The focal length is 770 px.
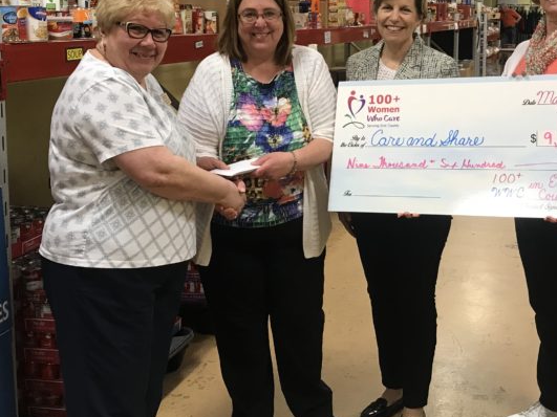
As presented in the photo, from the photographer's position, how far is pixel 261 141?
232 centimetres

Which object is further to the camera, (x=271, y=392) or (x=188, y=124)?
(x=271, y=392)

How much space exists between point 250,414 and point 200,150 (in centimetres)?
98

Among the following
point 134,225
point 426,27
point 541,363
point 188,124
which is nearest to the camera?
point 134,225

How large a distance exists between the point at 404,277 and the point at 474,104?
2.05 ft

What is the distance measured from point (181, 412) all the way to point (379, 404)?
2.50 feet

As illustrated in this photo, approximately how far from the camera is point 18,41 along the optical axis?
2299mm

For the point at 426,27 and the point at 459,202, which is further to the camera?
the point at 426,27

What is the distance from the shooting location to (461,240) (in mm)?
5206

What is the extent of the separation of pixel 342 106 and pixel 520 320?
6.33ft

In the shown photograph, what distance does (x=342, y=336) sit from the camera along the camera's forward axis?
368 cm

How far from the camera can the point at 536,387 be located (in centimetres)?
315

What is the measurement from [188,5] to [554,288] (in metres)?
2.00

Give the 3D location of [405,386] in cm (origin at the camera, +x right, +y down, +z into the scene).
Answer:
(44, 61, 272)

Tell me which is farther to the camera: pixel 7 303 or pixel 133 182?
pixel 7 303

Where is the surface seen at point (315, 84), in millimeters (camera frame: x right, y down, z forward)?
(115, -389, 2391)

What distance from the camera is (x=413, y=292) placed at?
256 cm

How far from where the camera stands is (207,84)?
2.31m

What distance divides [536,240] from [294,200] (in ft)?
2.56

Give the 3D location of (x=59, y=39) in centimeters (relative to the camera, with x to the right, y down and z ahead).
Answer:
(-69, -54, 246)

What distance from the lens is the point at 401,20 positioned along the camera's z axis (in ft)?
7.95

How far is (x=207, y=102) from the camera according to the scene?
2.30 metres

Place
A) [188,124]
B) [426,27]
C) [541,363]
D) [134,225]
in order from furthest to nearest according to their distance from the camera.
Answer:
[426,27], [541,363], [188,124], [134,225]
